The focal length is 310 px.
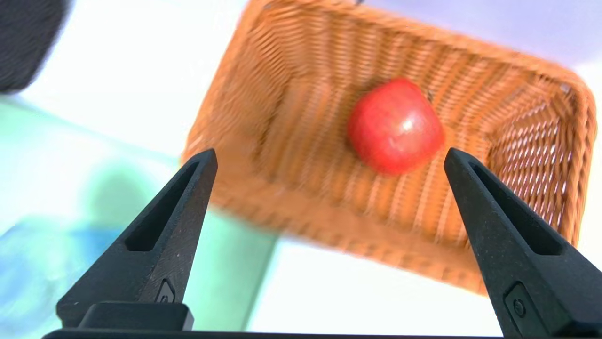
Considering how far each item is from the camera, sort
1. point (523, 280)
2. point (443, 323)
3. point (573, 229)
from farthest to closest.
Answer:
1. point (443, 323)
2. point (573, 229)
3. point (523, 280)

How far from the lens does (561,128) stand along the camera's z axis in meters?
0.251

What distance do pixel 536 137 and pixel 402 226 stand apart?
0.464ft

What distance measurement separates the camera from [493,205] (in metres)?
0.087

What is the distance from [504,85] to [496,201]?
22.7cm

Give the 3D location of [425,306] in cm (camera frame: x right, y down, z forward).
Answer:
(11.7, 12.8, 28.9)

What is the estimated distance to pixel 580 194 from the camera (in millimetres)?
224

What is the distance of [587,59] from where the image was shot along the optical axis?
0.321 m

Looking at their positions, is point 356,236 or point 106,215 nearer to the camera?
point 356,236

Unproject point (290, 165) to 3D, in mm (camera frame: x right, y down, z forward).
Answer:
(-13, -7, 308)

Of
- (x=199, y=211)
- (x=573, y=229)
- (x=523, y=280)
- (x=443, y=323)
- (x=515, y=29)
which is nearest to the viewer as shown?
(x=523, y=280)

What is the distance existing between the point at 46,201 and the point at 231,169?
20.8 centimetres

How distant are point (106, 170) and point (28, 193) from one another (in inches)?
3.20

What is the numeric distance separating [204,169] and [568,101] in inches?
11.63

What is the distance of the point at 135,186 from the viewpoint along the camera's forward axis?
0.311 m

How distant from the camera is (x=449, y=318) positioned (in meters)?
0.286

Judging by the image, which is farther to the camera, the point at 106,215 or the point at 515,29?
the point at 515,29

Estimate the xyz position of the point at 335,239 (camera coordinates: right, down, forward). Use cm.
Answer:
(2.2, 4.8, 21.6)

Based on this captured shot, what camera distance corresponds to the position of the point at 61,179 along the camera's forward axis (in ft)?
1.028

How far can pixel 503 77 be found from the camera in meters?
0.261

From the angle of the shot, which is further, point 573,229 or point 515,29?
point 515,29

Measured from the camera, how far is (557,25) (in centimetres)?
31.6

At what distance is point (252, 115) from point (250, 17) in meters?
0.083
